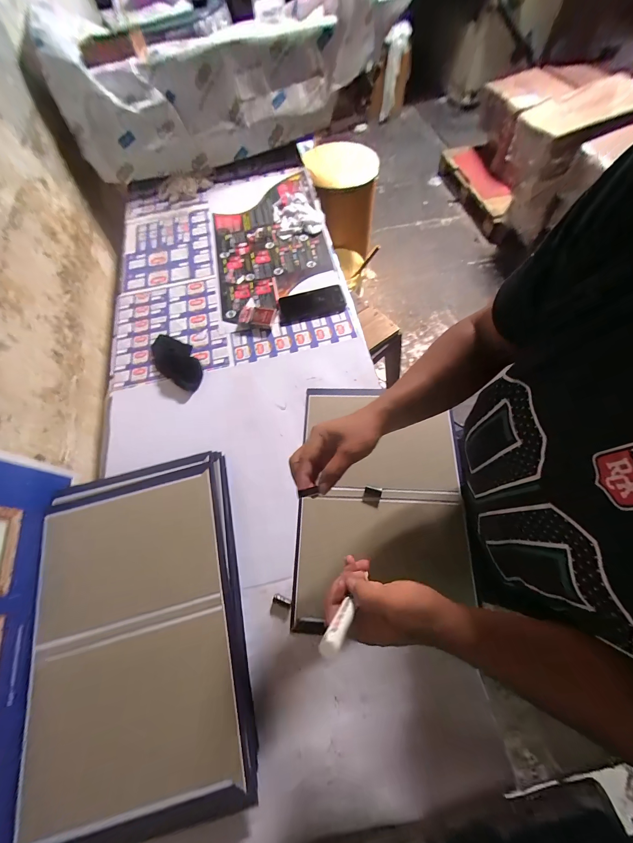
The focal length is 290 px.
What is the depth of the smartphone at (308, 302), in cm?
71.5
